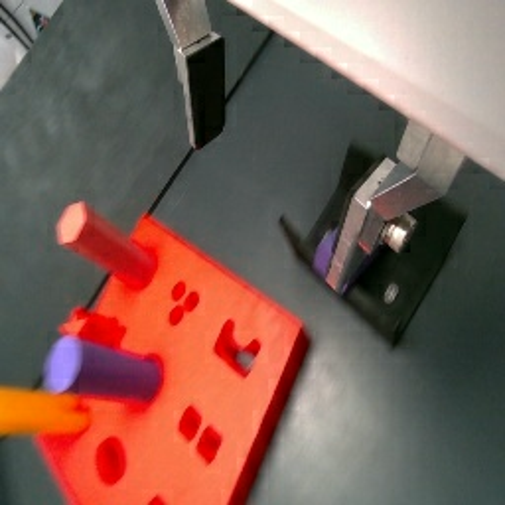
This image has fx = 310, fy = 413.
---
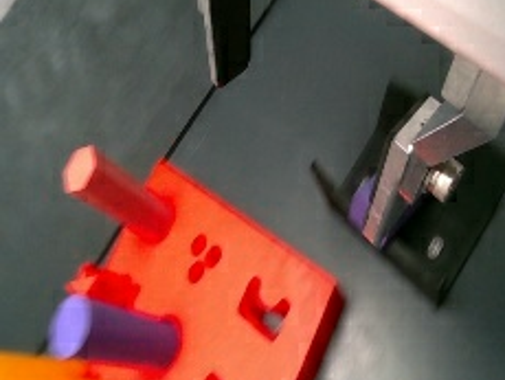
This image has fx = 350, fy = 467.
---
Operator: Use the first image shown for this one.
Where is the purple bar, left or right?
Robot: Left.
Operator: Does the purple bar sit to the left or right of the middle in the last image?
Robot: Left.
